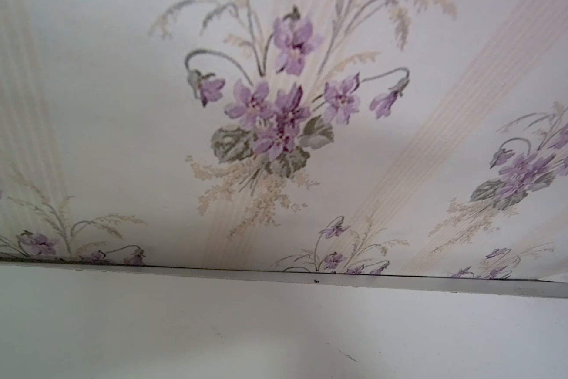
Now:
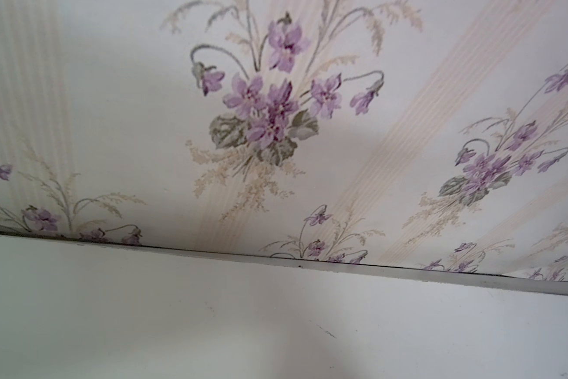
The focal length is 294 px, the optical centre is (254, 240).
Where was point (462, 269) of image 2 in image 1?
[494, 275]
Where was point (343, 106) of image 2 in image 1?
[362, 109]
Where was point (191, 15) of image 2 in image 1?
[183, 17]
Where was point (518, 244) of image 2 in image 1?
[558, 247]
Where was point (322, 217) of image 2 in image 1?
[339, 228]
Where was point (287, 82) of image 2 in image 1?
[297, 86]
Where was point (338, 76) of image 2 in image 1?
[355, 76]
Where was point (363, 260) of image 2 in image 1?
[384, 270]
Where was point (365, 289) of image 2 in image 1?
[388, 305]
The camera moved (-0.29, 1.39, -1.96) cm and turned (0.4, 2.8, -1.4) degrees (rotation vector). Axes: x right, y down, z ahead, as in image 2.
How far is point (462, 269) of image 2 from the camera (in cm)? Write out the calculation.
Same point in image 1: (494, 275)
Lens distortion: small
With the camera's turn undone = (494, 275) rotated by (-0.4, -2.8, 1.4) degrees = (470, 281)
Parallax in y = 281 - 269 = 12 px
Pixels from centre = 281 - 240 = 41 px
Depth = (focal length × move down - pixels from centre × move ahead) / parallax = (294 × 1.39 - 41 × (-1.96)) / 12 = (408.66 - (-80.36)) / 12 = 489.02 / 12 = 40.8 cm
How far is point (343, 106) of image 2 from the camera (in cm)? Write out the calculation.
Same point in image 1: (362, 109)
Lens distortion: small, but non-square pixels can throw off triangulation
Depth ≈ 18.4 cm
